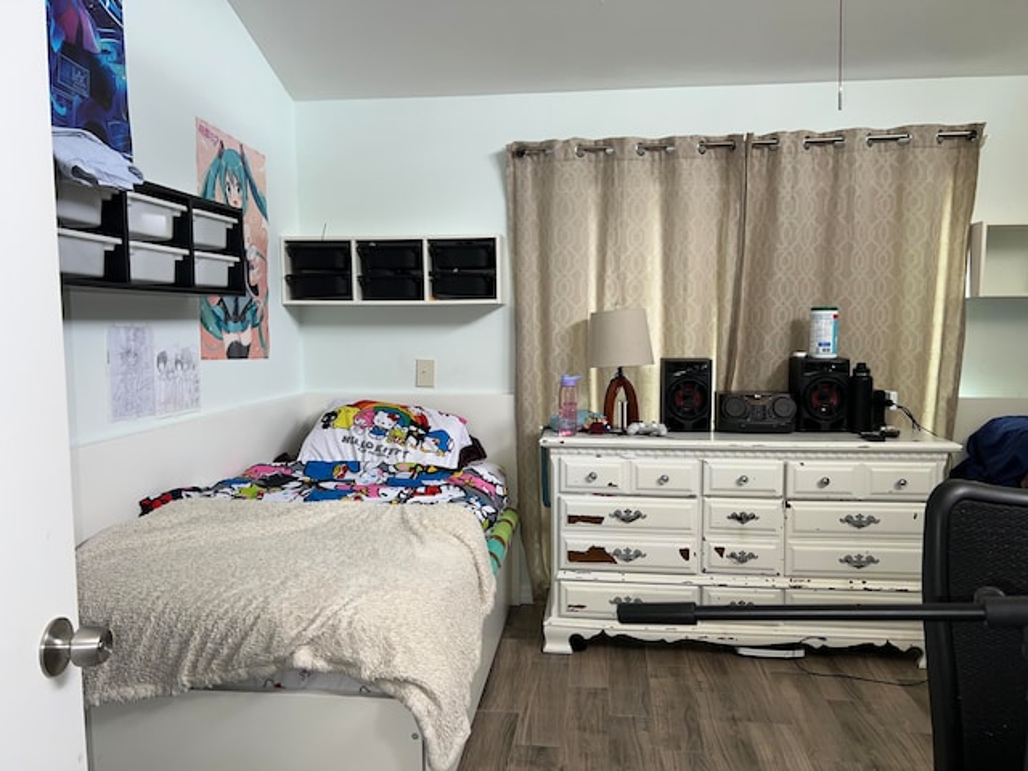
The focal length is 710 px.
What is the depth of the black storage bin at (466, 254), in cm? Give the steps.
Endpoints: (428, 254), (496, 253)
Physical size ~ 28.6 cm
Size in pixels = sqrt((496 - 428)**2 + (254 - 253)**2) = 68 px
Distance from the camera = focal length * physical size / size in pixels = 710 * 28.6 / 68 = 298.6 cm
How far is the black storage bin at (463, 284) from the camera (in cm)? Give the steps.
Endpoints: (431, 286), (496, 286)
Physical size ~ 27.7 cm
Size in pixels = 496 - 431 = 65 px
Distance from the camera = focal length * physical size / size in pixels = 710 * 27.7 / 65 = 302.6 cm
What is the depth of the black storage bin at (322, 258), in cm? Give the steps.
Endpoints: (285, 256), (351, 256)
Physical size ~ 28.4 cm
Size in pixels = 351 - 285 = 66 px
Distance from the camera = focal length * physical size / size in pixels = 710 * 28.4 / 66 = 305.5 cm
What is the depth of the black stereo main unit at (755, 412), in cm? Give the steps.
Endpoints: (714, 412), (797, 413)
Physical size ~ 31.9 cm
Size in pixels = sqrt((797 - 714)**2 + (413 - 412)**2) = 83 px
Distance from the camera = focal length * physical size / size in pixels = 710 * 31.9 / 83 = 272.9 cm
